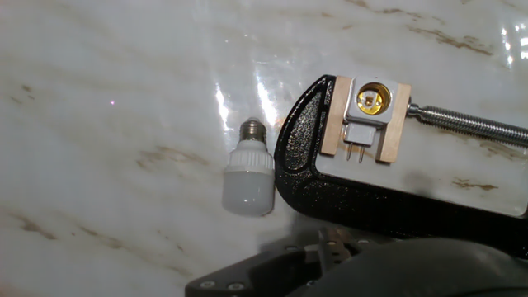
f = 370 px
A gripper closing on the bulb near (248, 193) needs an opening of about 44 mm.
